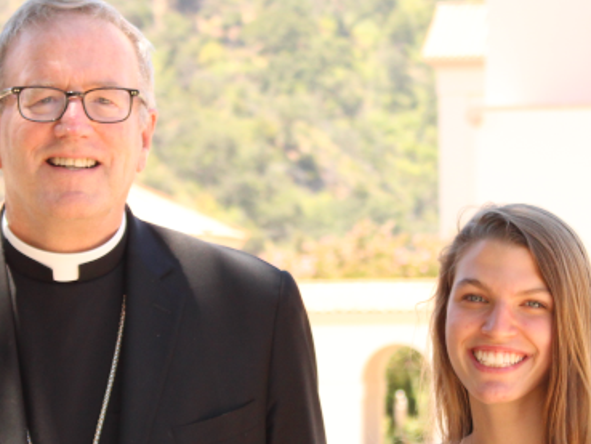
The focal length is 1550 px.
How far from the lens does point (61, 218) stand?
2707 millimetres

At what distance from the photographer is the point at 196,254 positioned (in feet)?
9.49

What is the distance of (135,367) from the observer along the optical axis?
2.72 m

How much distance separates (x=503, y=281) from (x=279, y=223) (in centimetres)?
5085

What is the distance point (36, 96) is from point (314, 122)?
57.1m

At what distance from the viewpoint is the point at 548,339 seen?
279 centimetres

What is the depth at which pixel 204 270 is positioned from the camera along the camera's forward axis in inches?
113

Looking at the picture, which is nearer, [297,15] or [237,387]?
[237,387]

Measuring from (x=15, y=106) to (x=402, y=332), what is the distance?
67.0 feet

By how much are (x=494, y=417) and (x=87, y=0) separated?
3.48 feet

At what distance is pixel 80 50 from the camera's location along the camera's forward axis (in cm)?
268

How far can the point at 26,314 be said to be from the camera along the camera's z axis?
2.81m

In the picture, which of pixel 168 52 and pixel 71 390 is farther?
pixel 168 52

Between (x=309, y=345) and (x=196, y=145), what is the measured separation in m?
51.3

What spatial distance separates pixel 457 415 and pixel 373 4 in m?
66.6

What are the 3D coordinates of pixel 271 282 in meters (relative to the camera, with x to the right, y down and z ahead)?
(-0.04, 0.11, 2.86)

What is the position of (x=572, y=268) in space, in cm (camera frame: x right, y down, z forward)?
(50, 8, 278)

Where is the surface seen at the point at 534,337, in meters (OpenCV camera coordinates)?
(0.43, 0.21, 2.78)

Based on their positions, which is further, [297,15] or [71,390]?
[297,15]

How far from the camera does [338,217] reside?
54374mm

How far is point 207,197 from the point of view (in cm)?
5296
